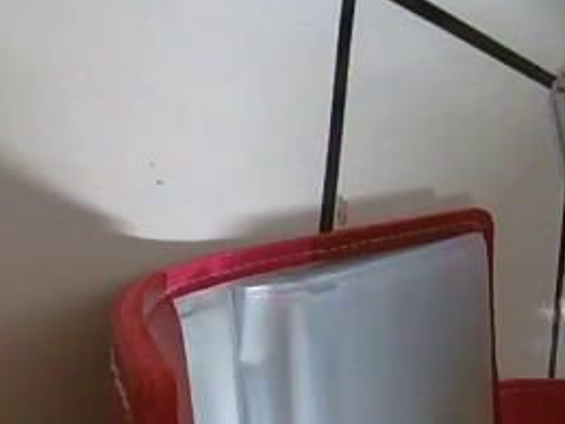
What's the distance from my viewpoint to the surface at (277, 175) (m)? That's 0.148 meters.
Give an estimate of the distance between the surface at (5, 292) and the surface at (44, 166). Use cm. About 1.8 centimeters.
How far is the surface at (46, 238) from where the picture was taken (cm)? Looks like 11.1 centimeters.
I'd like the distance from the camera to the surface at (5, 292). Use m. I'd say 0.106 meters.
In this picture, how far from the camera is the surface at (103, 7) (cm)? 11.8 centimeters from the camera.
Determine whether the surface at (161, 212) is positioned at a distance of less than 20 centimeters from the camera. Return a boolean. True
